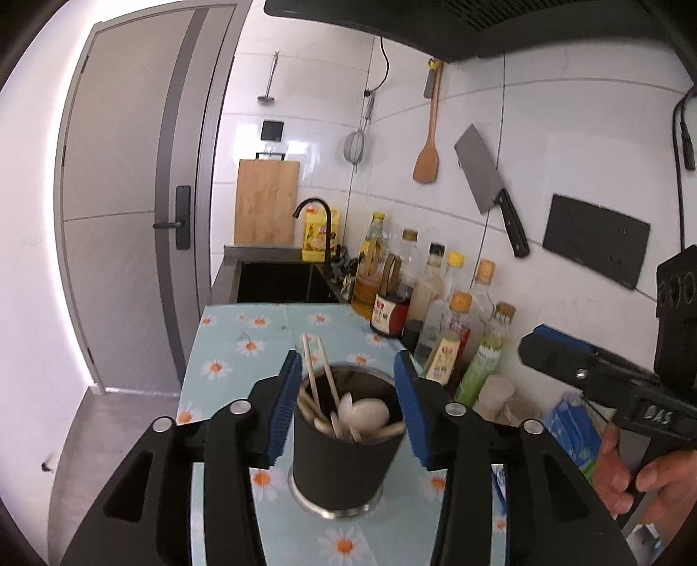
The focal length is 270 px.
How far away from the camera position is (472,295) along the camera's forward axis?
1.414 feet

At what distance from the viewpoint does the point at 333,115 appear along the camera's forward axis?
0.976 m

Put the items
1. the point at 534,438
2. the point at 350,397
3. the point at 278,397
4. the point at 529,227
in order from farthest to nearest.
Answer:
the point at 529,227, the point at 350,397, the point at 278,397, the point at 534,438

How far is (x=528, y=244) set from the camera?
0.369 meters

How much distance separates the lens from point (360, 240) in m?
1.031

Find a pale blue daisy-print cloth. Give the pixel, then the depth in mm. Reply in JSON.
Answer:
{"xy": [227, 344], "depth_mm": 522}

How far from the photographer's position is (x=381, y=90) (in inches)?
32.51

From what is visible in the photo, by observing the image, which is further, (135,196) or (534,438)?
(135,196)

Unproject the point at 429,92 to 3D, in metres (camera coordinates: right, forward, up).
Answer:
(0.204, 0.530, 0.510)

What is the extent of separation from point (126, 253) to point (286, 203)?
2.657 ft

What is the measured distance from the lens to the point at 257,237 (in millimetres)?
1080

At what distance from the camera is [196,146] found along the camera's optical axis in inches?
33.99

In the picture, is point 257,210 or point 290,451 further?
point 257,210

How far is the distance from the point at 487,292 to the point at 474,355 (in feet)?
0.374

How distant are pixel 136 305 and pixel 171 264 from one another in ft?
1.028

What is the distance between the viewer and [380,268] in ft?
2.328

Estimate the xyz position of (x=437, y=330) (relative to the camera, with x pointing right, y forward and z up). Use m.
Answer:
(0.175, 0.517, -0.078)

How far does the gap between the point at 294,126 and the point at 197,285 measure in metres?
0.825
